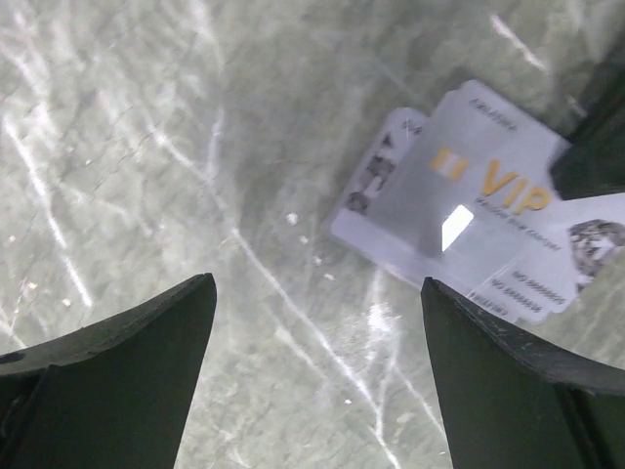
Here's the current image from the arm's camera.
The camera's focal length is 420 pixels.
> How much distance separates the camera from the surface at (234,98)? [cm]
Maybe 15.5 cm.
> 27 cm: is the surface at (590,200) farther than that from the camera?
no
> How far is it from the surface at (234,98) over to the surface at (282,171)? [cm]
Looks like 3.2 cm.
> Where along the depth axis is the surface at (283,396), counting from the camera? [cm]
20.3 cm.
